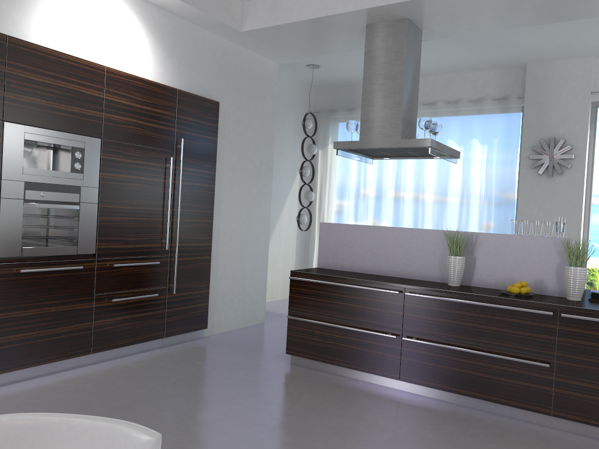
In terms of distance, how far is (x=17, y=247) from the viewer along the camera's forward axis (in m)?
3.76

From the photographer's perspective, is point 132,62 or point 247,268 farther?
point 247,268

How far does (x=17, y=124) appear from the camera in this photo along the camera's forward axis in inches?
146

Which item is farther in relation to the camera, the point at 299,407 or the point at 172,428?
the point at 299,407

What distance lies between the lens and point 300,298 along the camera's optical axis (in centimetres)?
464

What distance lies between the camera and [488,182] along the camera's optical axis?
7.07m

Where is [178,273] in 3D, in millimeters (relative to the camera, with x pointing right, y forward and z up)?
(-1193, 5098, -480)

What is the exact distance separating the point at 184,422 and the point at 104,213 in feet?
6.37

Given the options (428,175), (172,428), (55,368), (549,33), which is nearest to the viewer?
(172,428)

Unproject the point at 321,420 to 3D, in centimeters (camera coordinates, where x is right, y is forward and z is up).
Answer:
(15, 346, -131)

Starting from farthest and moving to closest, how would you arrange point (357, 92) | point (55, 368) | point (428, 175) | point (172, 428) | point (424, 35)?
point (357, 92) > point (428, 175) > point (424, 35) > point (55, 368) > point (172, 428)

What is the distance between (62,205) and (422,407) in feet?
10.2

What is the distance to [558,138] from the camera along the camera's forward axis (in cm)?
654

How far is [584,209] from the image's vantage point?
6.55m

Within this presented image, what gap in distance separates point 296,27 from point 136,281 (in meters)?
2.88

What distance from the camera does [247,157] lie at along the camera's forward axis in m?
5.98

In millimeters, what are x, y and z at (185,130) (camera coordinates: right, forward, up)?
(-1117, 5067, 923)

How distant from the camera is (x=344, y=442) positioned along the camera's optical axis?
314 cm

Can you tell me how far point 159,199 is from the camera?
485 cm

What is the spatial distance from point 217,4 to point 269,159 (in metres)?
1.95

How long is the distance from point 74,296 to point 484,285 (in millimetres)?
3314

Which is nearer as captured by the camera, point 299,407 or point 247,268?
point 299,407

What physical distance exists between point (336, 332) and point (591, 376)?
1.91 metres
